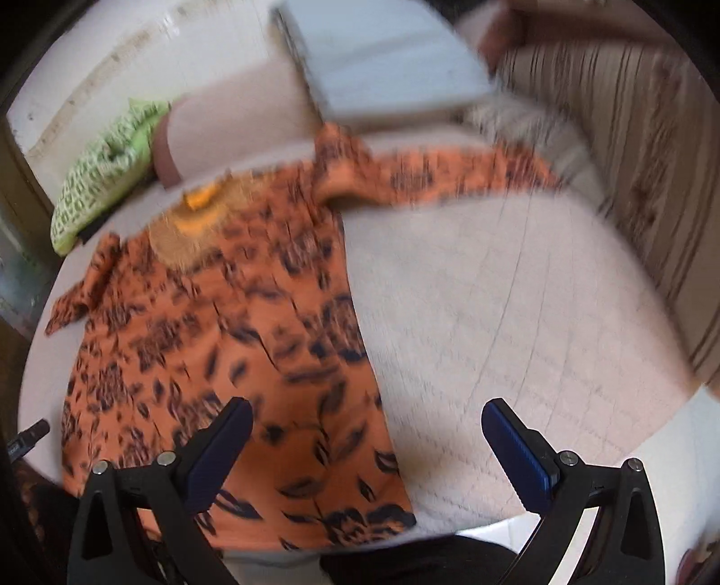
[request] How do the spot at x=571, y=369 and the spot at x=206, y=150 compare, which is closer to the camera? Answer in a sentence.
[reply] Depth-wise, of the spot at x=571, y=369 and the spot at x=206, y=150, the nearer is the spot at x=571, y=369.
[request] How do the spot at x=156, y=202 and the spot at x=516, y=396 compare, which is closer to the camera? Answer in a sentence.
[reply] Depth-wise, of the spot at x=156, y=202 and the spot at x=516, y=396, the nearer is the spot at x=516, y=396.
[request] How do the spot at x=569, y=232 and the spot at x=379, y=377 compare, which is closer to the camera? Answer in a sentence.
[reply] Depth-wise, of the spot at x=569, y=232 and the spot at x=379, y=377, the nearer is the spot at x=379, y=377.
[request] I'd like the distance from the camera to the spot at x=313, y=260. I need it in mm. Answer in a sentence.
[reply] The range from the camera to the spot at x=313, y=260 is 262 millimeters.
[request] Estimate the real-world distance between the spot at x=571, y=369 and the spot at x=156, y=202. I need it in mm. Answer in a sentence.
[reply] From the spot at x=571, y=369 to the spot at x=156, y=202 it is 849 millimeters.
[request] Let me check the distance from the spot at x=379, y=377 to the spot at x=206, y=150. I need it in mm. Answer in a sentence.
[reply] The distance from the spot at x=379, y=377 to the spot at x=206, y=150 is 687 millimeters.
